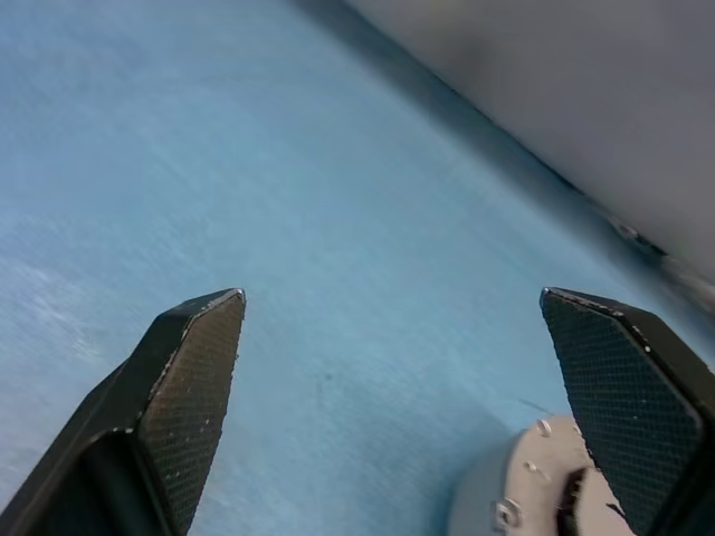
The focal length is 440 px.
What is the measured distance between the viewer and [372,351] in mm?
230

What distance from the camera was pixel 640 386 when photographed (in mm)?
69

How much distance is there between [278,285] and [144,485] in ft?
0.549

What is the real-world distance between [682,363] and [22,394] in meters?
0.182

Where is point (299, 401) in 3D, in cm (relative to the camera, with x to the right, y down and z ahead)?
(-2.5, 5.7, 19.4)

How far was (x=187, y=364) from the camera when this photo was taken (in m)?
0.071

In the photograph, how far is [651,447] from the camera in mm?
68

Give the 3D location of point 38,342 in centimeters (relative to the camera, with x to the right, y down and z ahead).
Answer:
(-11.6, 2.5, 15.8)

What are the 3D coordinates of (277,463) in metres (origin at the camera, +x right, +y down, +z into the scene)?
(-0.031, 0.075, 0.171)

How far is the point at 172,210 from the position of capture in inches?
8.81

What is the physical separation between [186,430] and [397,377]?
0.166 meters

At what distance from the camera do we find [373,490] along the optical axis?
0.183 meters

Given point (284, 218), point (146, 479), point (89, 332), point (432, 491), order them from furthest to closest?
point (284, 218)
point (432, 491)
point (89, 332)
point (146, 479)

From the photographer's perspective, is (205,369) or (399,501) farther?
(399,501)

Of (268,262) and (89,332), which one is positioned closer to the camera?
(89,332)

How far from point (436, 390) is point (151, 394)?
0.192 metres

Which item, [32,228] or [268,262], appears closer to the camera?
[32,228]

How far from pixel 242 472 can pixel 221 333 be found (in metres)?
0.097

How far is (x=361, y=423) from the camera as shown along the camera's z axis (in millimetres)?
201

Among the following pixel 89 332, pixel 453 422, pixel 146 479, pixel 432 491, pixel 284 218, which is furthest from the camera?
pixel 284 218

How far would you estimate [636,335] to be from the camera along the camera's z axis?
0.234 ft

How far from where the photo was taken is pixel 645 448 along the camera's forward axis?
0.069 m

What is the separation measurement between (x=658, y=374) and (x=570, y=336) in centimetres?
2.6
